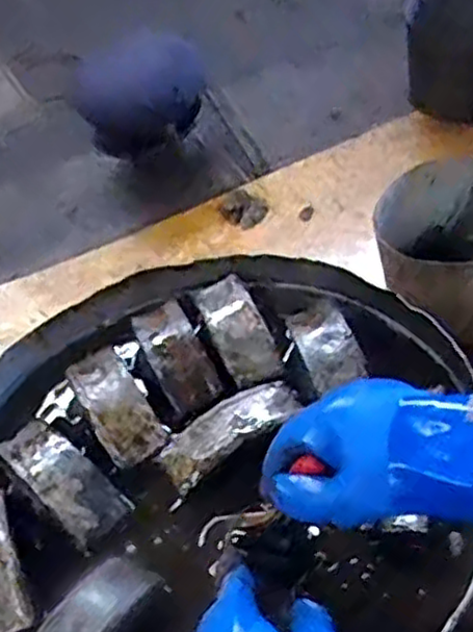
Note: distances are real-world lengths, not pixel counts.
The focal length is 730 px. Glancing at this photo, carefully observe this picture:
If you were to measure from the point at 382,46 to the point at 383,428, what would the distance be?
164.6 cm

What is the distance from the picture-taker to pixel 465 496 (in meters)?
0.40

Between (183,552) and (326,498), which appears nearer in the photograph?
(326,498)

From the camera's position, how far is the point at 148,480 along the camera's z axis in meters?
0.76

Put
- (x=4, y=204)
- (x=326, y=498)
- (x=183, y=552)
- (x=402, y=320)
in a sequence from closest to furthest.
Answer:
(x=326, y=498) < (x=183, y=552) < (x=402, y=320) < (x=4, y=204)

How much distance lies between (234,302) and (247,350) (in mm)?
63

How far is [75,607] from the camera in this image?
2.084 ft

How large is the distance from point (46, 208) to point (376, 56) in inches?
34.63

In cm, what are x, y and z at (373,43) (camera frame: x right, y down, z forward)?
(34.5, -64.6, 190.1)

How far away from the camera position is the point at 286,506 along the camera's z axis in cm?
48.3

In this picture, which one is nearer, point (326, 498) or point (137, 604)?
point (326, 498)

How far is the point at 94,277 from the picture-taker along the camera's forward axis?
1.62m

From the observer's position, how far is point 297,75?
1900 millimetres

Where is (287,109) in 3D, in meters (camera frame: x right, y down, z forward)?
(0.136, -0.489, 1.915)

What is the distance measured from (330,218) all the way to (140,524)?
1028mm

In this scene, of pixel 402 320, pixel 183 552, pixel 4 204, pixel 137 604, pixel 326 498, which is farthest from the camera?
pixel 4 204

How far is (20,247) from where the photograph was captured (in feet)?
5.92

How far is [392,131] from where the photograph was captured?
185.3cm

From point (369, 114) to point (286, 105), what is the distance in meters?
0.21

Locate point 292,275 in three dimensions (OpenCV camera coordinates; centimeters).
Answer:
(7.0, -4.4, 89.1)

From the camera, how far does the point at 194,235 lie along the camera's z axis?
1.62 metres

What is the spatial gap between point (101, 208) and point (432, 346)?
3.894ft
